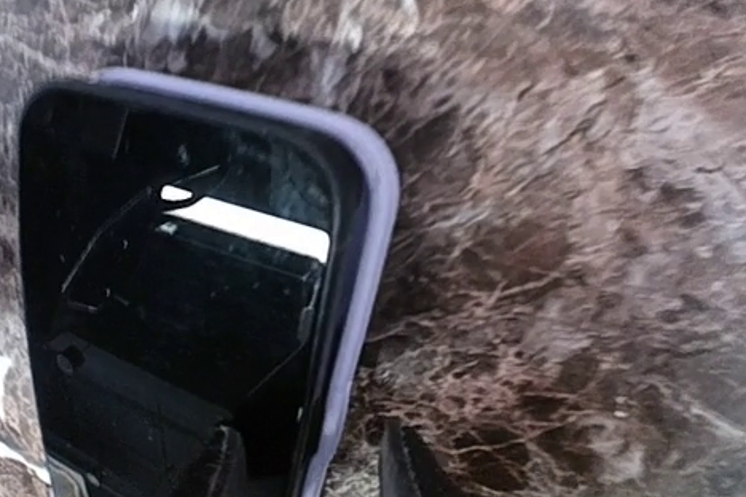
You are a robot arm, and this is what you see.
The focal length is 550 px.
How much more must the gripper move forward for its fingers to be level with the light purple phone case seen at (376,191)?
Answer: 1.5 centimetres
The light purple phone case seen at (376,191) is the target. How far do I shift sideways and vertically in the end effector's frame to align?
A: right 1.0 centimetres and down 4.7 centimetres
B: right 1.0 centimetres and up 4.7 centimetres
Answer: B
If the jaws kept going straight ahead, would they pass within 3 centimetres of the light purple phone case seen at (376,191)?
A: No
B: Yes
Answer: A
